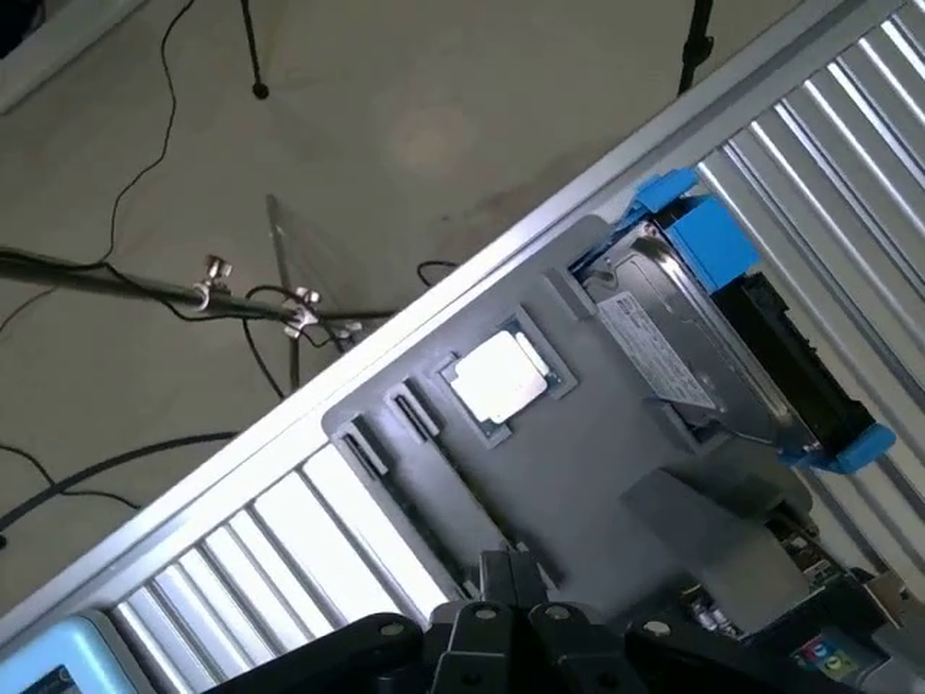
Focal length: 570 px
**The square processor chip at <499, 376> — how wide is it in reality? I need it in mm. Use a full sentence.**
A gripper closing on the square processor chip at <499, 376> needs an opening of about 51mm.

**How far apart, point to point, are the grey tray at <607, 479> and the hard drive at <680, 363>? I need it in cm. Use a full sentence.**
The direct distance between the grey tray at <607, 479> and the hard drive at <680, 363> works out to 11.6cm.

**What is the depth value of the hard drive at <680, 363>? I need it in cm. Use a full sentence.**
From the viewpoint of this photo, the hard drive at <680, 363> is 23.9cm away.

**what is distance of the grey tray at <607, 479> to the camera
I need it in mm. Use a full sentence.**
The grey tray at <607, 479> sits 332mm from the camera.

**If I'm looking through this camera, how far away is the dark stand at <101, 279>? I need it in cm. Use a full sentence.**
The camera is separated from the dark stand at <101, 279> by 36.2cm.

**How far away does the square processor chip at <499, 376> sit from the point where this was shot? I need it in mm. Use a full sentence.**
The square processor chip at <499, 376> sits 321mm from the camera.

